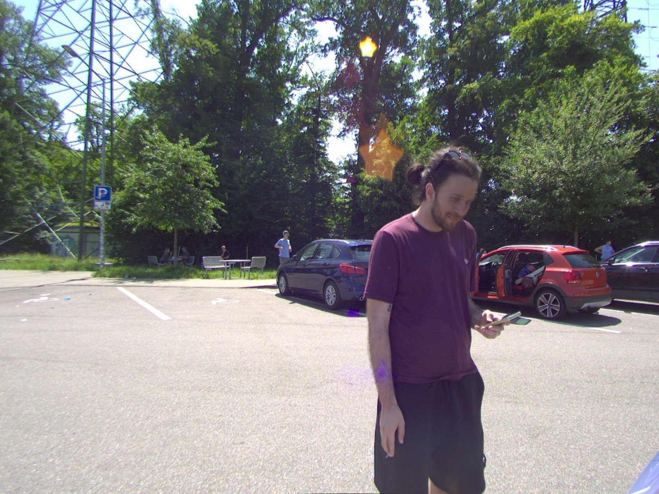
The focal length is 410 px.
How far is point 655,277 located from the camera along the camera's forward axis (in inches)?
349

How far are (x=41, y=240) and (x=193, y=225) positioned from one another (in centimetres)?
3827

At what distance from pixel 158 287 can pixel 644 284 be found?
1347 cm

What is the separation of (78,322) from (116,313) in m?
0.92

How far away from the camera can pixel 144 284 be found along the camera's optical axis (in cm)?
1422

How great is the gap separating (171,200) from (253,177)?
24.2ft

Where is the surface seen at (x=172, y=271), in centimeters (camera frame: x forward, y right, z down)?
(1853, -694, 103)

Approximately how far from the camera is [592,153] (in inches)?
659

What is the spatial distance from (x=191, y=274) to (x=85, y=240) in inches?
1072

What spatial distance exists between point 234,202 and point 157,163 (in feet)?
29.3

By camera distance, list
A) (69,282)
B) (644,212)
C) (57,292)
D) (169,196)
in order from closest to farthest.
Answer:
(57,292), (69,282), (169,196), (644,212)

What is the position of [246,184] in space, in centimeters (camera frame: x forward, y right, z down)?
(2670, -534, -389)

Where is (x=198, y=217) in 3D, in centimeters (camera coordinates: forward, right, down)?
(1902, -595, -131)

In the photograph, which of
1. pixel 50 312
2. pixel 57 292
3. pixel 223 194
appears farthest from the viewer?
pixel 223 194

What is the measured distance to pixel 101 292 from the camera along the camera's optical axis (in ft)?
40.1

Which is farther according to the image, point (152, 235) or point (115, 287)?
point (152, 235)

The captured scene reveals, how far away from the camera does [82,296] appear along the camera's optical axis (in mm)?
11353

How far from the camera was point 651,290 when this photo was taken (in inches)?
350

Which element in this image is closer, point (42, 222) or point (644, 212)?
point (644, 212)

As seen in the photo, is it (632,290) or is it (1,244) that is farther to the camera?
(1,244)

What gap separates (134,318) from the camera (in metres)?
8.03

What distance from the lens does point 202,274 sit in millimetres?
18131

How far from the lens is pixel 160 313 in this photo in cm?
859
